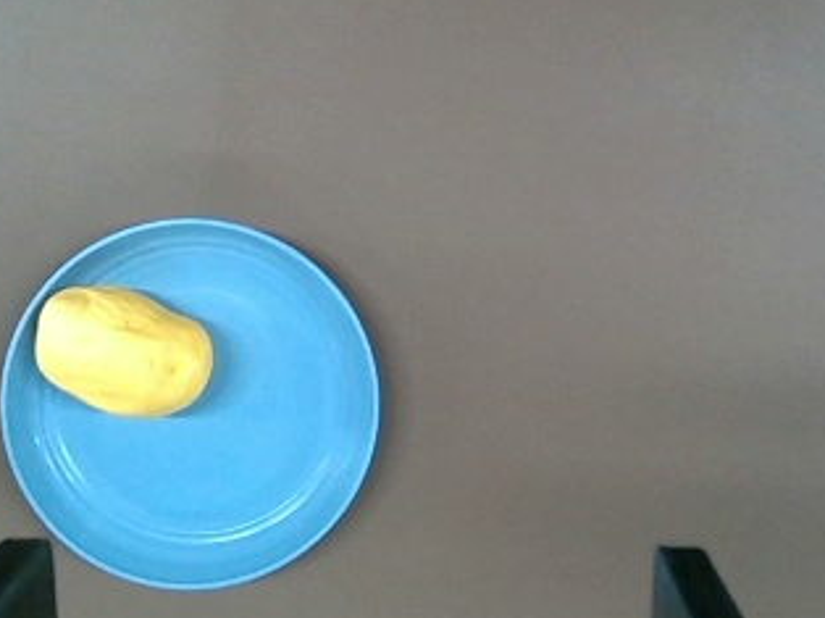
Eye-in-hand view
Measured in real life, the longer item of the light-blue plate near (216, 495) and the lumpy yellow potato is the light-blue plate.
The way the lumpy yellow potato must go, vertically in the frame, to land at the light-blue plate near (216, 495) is down.
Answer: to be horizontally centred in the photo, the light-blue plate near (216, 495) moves right.
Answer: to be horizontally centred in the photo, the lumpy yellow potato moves right.
